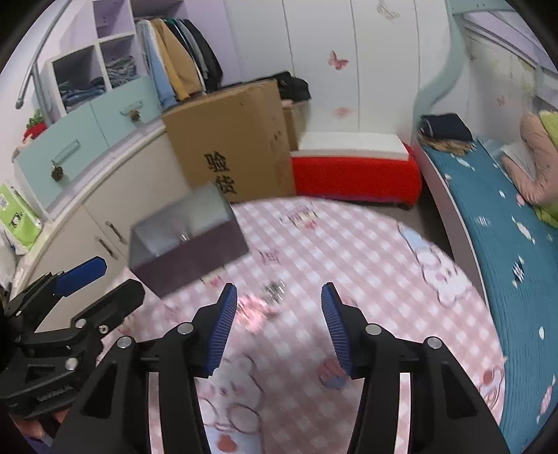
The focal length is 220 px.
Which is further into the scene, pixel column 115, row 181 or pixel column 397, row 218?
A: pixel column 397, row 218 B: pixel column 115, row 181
A
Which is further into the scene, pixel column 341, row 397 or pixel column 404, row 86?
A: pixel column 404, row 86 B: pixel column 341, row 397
A
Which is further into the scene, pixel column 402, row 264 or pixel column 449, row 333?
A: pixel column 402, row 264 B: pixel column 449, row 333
A
